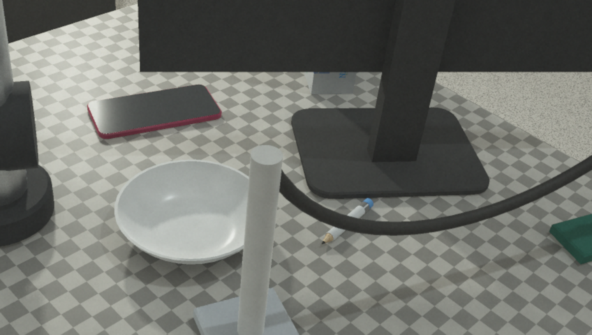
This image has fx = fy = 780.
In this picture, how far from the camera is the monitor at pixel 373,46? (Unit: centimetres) 85.5cm
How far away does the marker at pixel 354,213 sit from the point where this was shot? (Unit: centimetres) 84.8cm
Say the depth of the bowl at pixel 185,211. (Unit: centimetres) 83.5cm
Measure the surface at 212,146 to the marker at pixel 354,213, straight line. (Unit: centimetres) 20.1cm
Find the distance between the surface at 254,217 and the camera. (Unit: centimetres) 60.5cm
